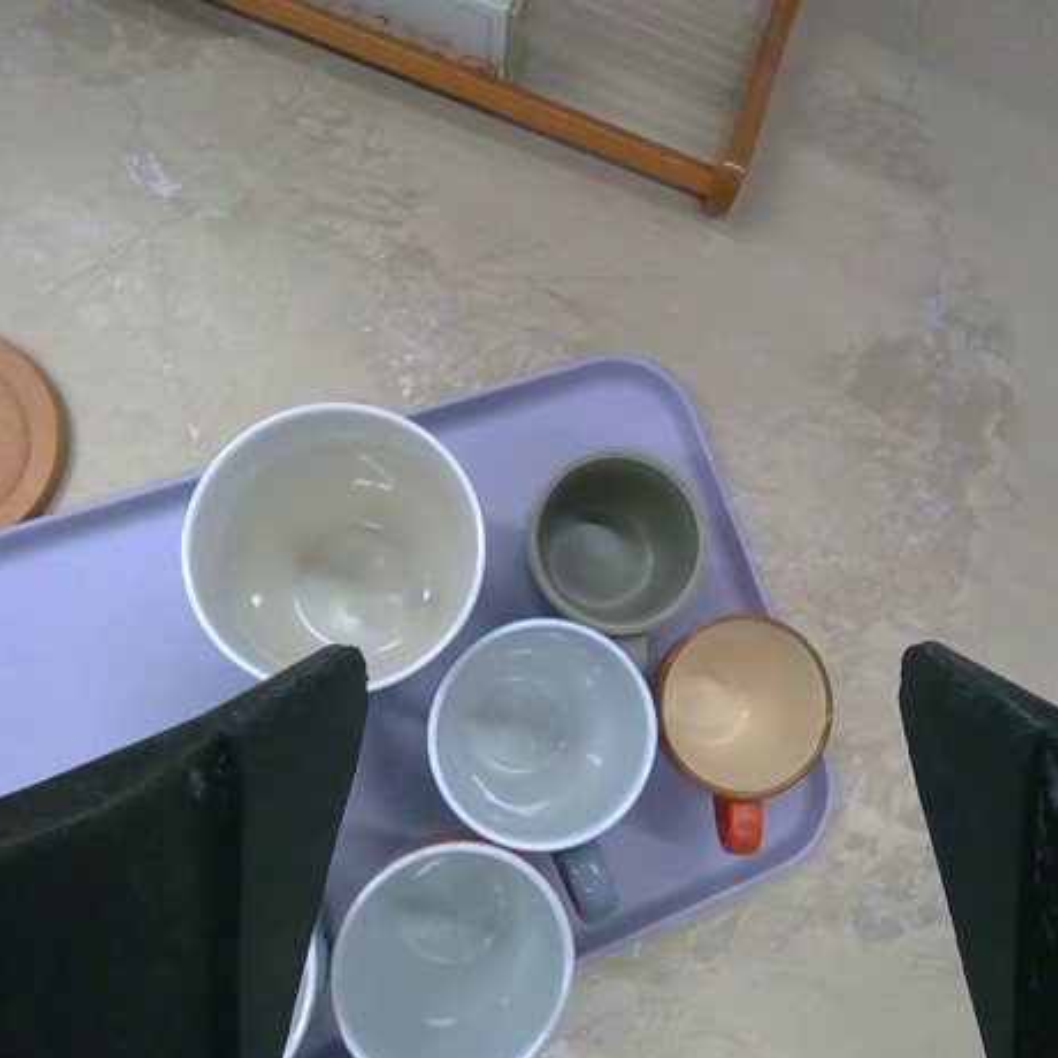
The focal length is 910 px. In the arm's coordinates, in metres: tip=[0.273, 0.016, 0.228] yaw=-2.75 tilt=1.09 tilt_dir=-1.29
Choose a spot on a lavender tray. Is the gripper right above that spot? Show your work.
Lavender tray: at (49, 645)
Spot straight below the gripper: (532, 703)
Offset right in the picture ≈ -0.174 m
Offset up in the picture ≈ 0.020 m
Picture right, in the arm's axes = (cos(yaw), sin(yaw)) = (cos(-2.75), sin(-2.75)) = (-0.924, -0.382)
Picture up, in the arm's axes = (-sin(yaw), cos(yaw)) = (0.382, -0.924)
Move = offset right × picture right + offset up × picture up = -0.174 × (-0.924, -0.382) + 0.020 × (0.382, -0.924) = (0.168, 0.048) m
New position = tip + move = (0.273, 0.016) + (0.168, 0.048) = (0.441, 0.064) m
Length of the move = √(0.168² + 0.048²) = 0.175 m
Lined up (within 0.02 m)? 0.175 ≥ 0.02, so no
